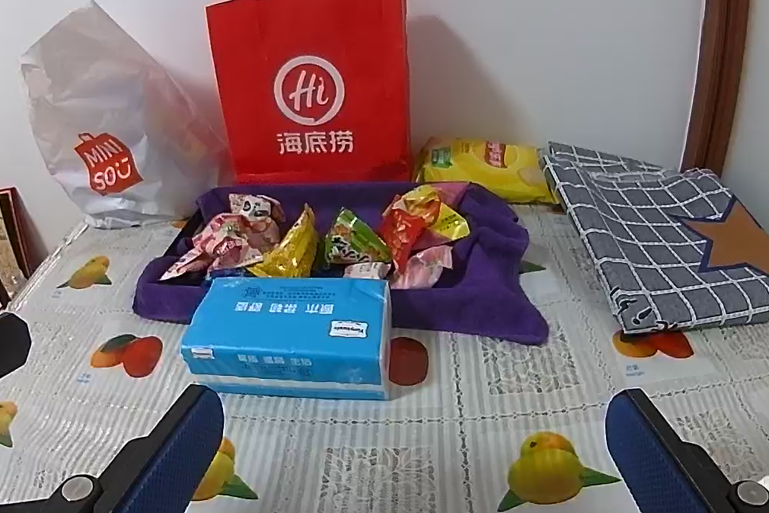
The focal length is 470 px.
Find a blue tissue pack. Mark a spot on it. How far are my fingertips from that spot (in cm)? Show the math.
Where the fingertips would meet: at (419, 387), depth ≈ 12.9 cm
Blue tissue pack: at (255, 336), depth ≈ 32.1 cm
Ahead = object depth − fingertip depth = 32.1 − 12.9 = 19.2 cm
Right of the fingertips ≈ -11.6 cm
Down from the fingertips ≈ 2.0 cm
Distance = √(ahead² + right² + down²) = √(19.2² + (-11.6)² + 2.0²) = 22.5 cm
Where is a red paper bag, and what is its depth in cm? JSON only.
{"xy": [311, 64], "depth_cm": 48.2}
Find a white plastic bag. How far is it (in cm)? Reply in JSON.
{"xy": [124, 139], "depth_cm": 48.0}
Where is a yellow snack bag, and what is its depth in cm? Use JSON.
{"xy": [509, 171], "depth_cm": 58.2}
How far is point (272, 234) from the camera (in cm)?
48.3
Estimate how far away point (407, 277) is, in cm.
42.3
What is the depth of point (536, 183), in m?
0.572
